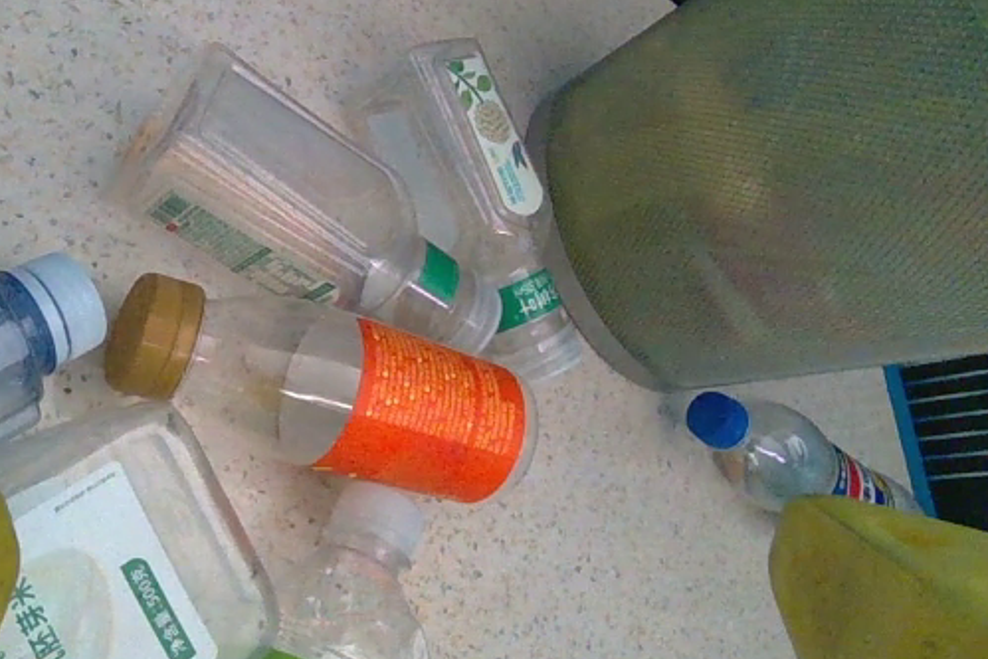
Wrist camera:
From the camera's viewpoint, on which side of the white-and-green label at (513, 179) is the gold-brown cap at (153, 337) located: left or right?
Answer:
left
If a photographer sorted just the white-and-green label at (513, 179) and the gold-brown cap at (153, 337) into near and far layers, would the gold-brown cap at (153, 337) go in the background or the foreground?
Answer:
the foreground
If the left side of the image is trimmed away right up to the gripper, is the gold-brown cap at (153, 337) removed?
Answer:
yes
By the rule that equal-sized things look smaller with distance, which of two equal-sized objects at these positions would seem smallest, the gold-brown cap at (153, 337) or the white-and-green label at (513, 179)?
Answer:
the white-and-green label
